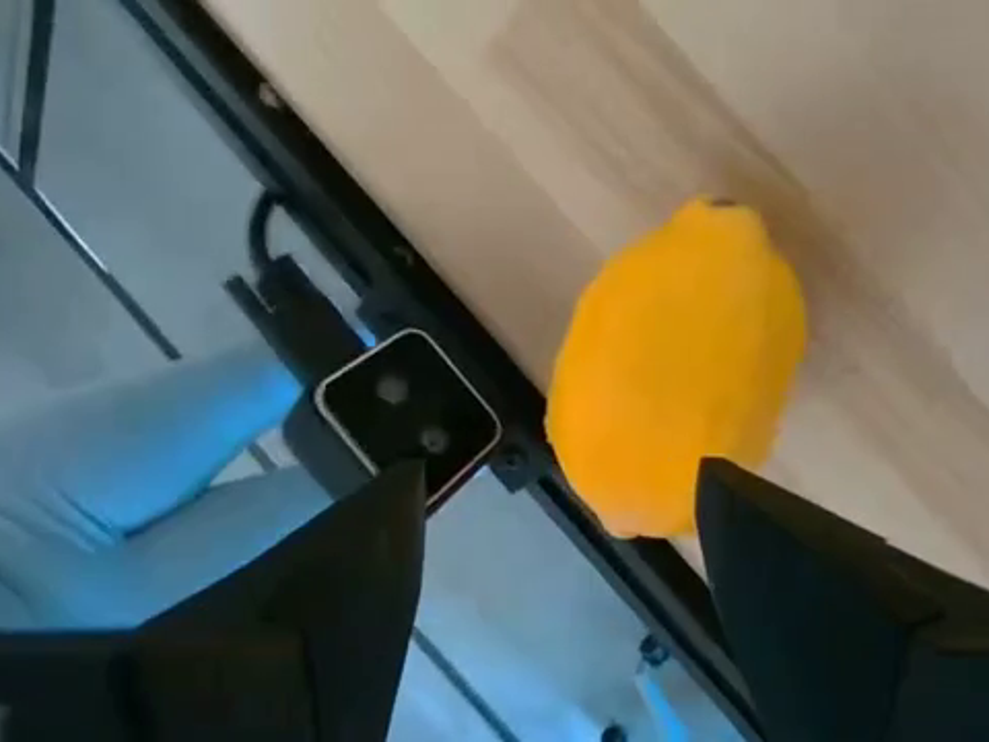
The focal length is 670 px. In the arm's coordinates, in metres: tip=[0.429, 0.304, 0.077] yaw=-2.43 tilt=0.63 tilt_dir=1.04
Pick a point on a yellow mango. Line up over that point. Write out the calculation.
Yellow mango: at (676, 369)
Where the gripper would land: (634, 417)
Error right in the picture: about 0.006 m
Error up in the picture: about 0.011 m
Picture right, in the arm's axes = (cos(yaw), sin(yaw)) = (cos(-2.43), sin(-2.43)) = (-0.757, -0.653)
Picture up, in the arm's axes = (-sin(yaw), cos(yaw)) = (0.653, -0.757)
Move = error right * picture right + error up * picture up = 0.006 * (-0.757, -0.653) + 0.011 * (0.653, -0.757) = (0.003, -0.012) m
Target = tip + move = (0.429, 0.304) + (0.003, -0.012) = (0.432, 0.292) m
Length of the move = sqrt(0.003^2 + (-0.012)^2) = 0.012 m
Already lined up (within 0.02 m)? 0.012 < 0.02, so yes
